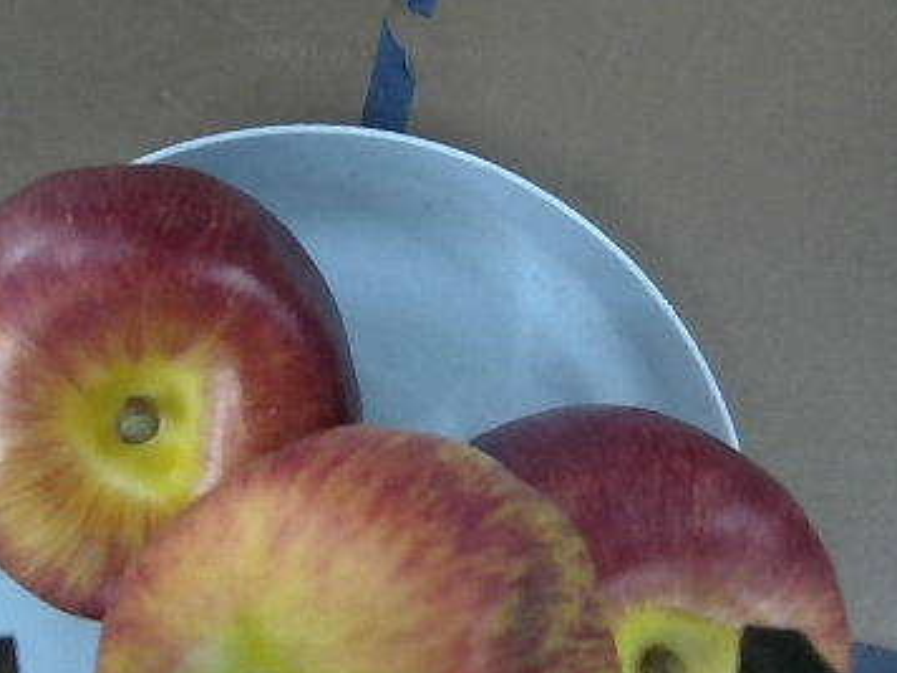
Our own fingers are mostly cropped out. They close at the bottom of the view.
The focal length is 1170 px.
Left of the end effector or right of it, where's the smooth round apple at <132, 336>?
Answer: Left.
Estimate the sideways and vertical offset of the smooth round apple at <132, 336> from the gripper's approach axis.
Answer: 0.036 m left, then 0.041 m up.
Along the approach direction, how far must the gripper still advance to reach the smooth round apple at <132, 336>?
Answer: 0.024 m.
